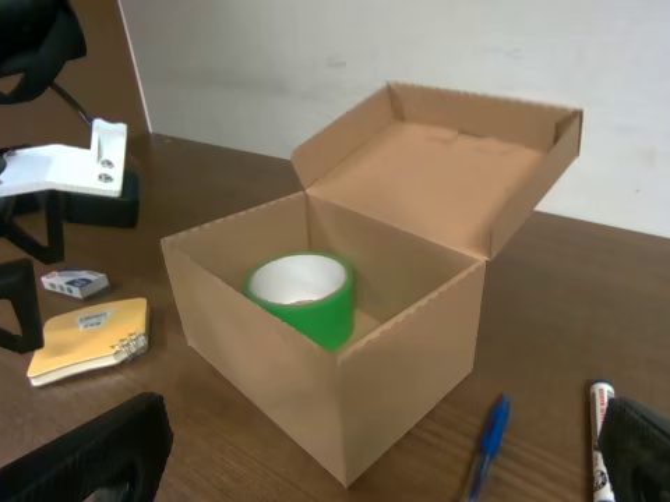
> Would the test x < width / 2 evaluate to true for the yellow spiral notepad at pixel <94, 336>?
Yes.
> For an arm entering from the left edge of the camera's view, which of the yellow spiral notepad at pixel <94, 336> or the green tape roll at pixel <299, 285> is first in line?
The yellow spiral notepad.
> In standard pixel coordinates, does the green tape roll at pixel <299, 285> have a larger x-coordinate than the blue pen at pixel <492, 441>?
No.
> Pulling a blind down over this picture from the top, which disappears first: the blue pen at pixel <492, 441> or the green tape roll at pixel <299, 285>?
The green tape roll.
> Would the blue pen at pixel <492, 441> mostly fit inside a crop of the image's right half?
Yes.
